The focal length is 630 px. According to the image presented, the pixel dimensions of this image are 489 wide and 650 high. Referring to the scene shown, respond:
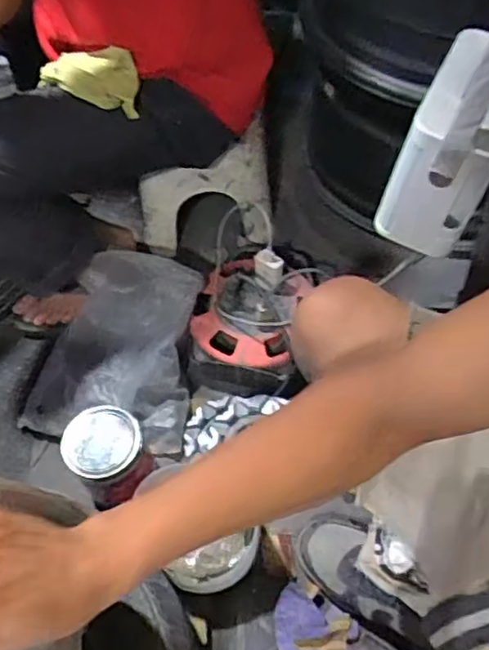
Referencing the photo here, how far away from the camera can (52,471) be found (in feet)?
3.105

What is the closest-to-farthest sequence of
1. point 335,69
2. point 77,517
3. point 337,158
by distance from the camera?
point 77,517
point 335,69
point 337,158

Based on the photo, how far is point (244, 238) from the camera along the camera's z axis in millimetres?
1117

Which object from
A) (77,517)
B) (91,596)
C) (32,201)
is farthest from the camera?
(32,201)

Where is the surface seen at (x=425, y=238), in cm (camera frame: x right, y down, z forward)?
(20.6, -9.9, 72.1)

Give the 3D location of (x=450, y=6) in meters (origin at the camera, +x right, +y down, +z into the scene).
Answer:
(0.272, -0.422, 0.849)

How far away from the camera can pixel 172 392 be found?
925mm

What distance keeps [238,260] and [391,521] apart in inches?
20.80

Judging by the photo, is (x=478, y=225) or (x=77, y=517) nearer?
(x=77, y=517)

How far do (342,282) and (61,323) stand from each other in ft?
1.982

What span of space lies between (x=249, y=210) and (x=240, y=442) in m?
0.697

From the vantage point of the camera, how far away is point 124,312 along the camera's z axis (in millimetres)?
958

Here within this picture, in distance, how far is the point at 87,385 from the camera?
94.4cm

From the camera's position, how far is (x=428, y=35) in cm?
87.1

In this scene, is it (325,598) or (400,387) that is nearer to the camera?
(400,387)

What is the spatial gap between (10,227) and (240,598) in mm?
550

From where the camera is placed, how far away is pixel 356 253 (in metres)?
1.138

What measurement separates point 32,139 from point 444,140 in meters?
0.506

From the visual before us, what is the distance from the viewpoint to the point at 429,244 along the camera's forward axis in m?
0.726

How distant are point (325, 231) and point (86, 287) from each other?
1.432 feet

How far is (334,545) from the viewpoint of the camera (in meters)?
0.813

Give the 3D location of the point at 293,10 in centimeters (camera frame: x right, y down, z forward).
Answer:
(10.4, -67.5, 137.4)

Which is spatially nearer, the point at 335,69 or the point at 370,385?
the point at 370,385
